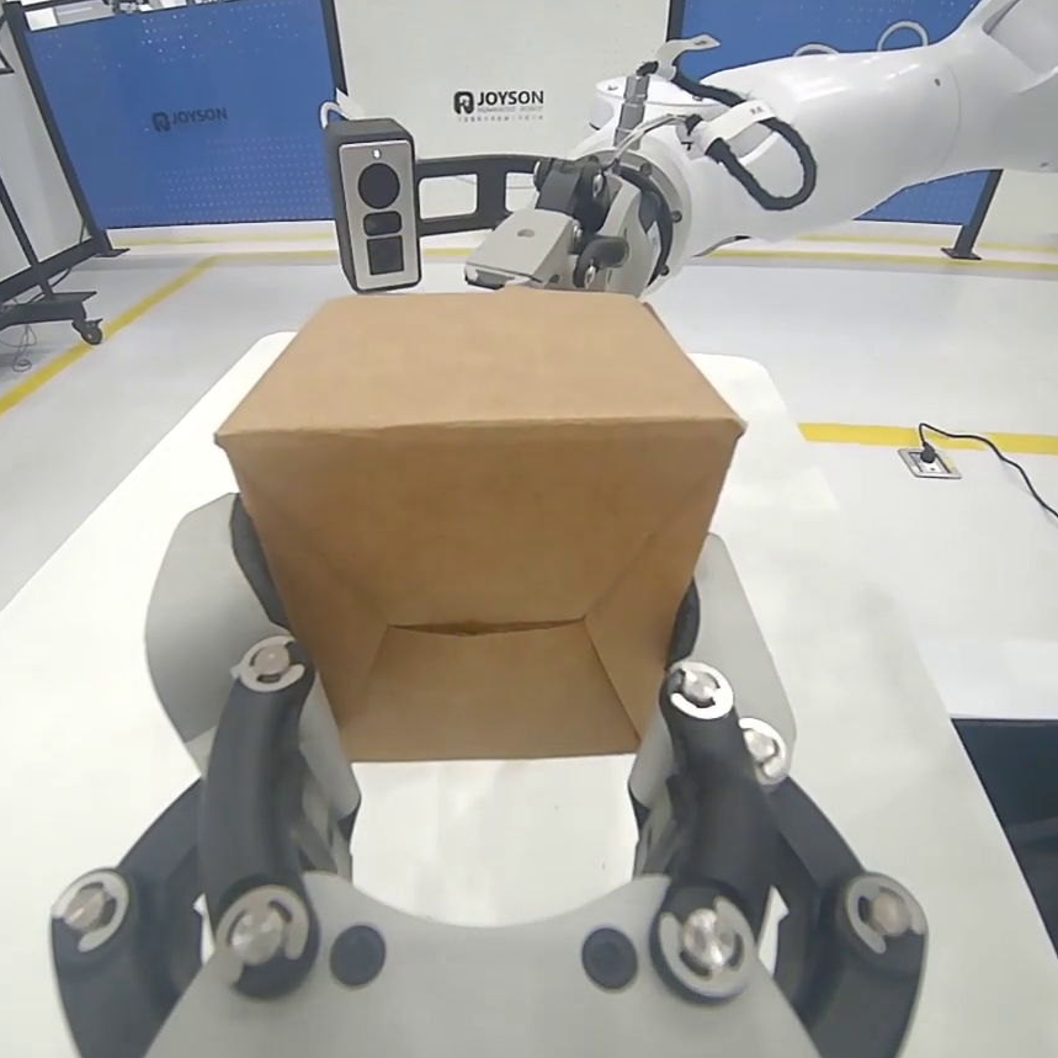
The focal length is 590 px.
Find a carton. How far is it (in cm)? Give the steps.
Pixel: (476, 460)
Endpoints: (256, 531), (711, 518)
Span in the image = √((711 - 256)² + (531 - 518)²) = 455 px
Physical span ≈ 7.6 cm
Depth = focal length · physical span / span in the image = 590 · 7.6 / 455 = 9.9 cm
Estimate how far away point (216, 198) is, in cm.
299.0
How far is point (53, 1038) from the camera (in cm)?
20.8
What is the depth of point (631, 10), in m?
2.254
